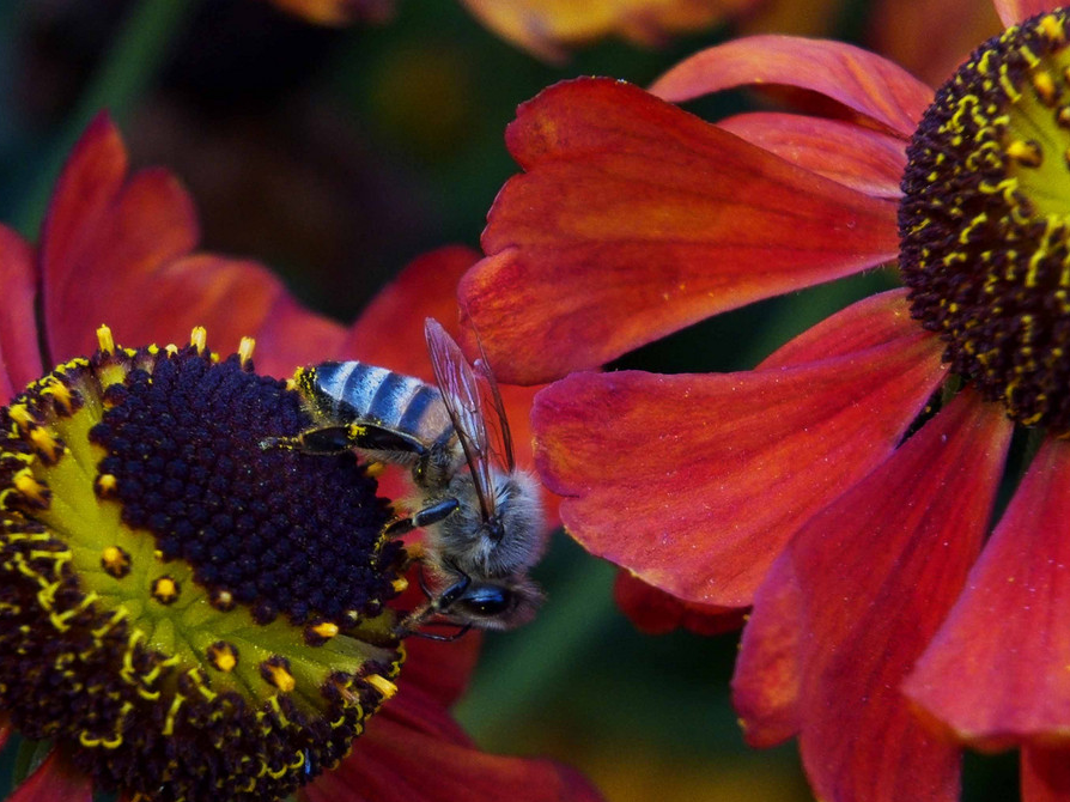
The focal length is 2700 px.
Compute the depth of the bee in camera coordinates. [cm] 11.6 cm.
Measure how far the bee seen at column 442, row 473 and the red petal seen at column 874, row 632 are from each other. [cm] 2.1 cm.
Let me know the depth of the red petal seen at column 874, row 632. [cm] 10.5 cm.
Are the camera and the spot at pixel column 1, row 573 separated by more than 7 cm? Yes.
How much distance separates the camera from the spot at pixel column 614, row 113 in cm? 10.8 cm.
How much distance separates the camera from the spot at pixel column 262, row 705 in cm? 10.6 cm.
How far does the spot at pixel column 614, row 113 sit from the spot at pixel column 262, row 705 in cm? 2.7 cm.
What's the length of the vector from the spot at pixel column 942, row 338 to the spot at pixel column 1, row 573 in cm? 3.9 cm.
